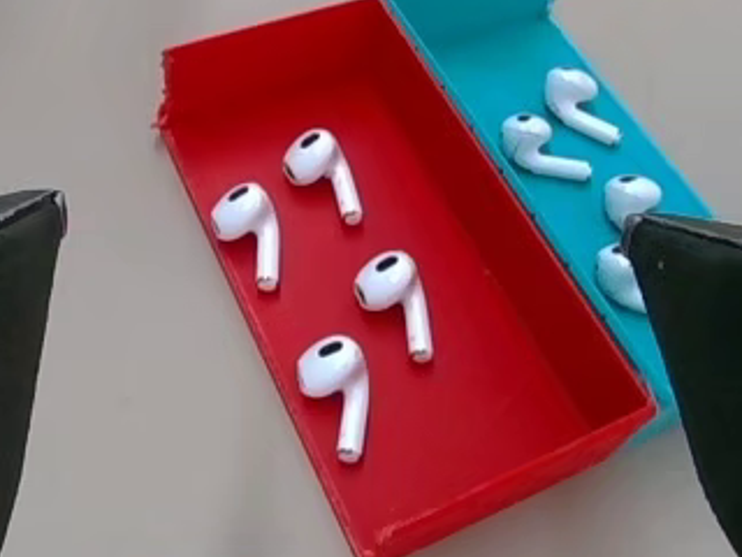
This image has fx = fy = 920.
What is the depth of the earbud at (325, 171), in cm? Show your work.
Real span ≈ 2.6 cm
Edges: (296, 142), (360, 206)
Span in pixels = √((360 − 296)² + (206 − 142)²) = 91 px
Depth = focal length × real span ÷ span in pixels = 920 × 2.6 ÷ 91 = 26.3 cm
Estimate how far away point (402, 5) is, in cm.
28.8
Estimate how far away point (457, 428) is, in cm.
22.8
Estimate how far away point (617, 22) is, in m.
0.324
